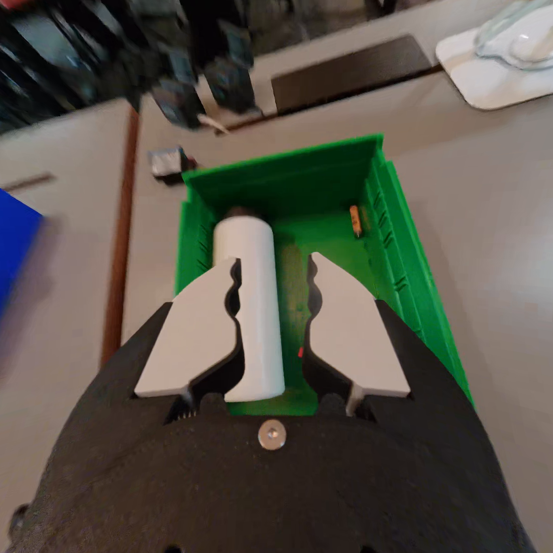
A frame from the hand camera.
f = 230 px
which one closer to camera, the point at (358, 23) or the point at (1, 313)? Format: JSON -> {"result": "point at (1, 313)"}
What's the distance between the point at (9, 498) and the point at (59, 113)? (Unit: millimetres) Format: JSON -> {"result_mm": 2461}
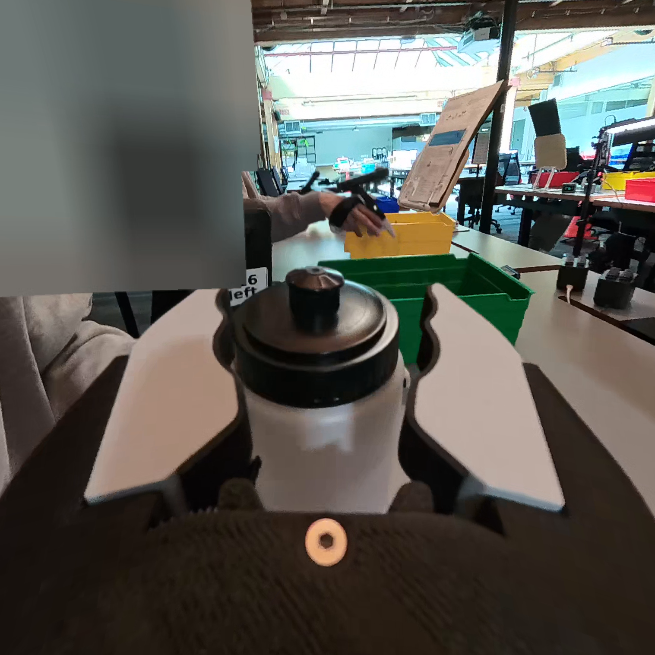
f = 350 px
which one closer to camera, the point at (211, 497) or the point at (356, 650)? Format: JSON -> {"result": "point at (356, 650)"}
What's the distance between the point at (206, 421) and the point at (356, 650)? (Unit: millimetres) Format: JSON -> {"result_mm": 46}
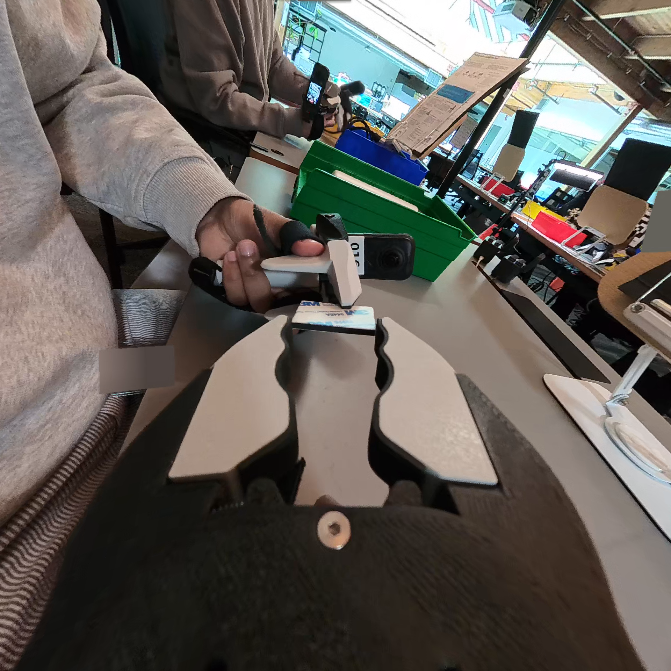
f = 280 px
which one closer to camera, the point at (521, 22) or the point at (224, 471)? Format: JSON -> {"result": "point at (224, 471)"}
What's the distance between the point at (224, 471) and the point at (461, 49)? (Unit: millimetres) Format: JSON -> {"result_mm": 7117}
